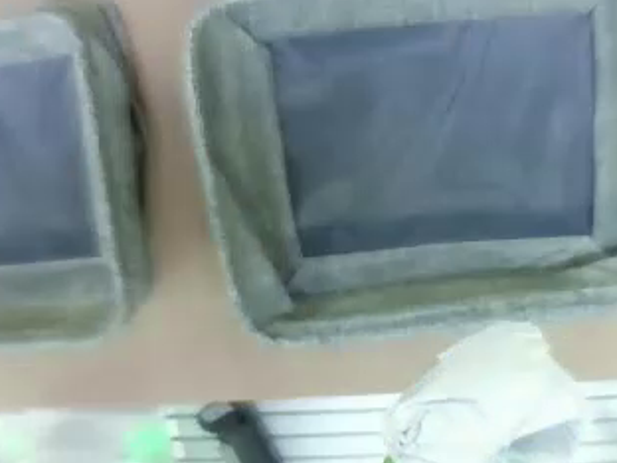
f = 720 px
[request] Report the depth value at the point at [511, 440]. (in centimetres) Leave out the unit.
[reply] 12.6
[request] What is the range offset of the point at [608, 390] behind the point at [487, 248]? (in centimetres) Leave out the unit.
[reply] 19.6
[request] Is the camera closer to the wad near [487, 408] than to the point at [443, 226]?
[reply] yes
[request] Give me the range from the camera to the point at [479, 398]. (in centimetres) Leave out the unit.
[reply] 12.9
